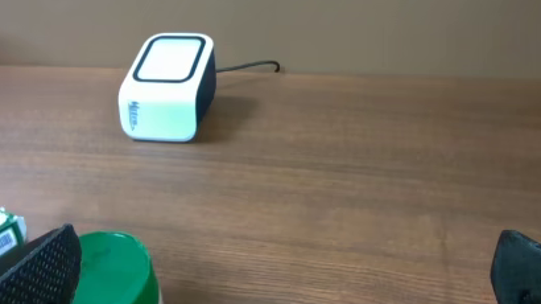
Q1. In a per-half count of items, which half's total, right or left, does the barcode located at (4, 239) add to?
A1. Left

Q2. Seen from the camera, to align the gripper with the barcode located at (4, 239), should I move the barcode located at (4, 239) right or left?
A2. Right

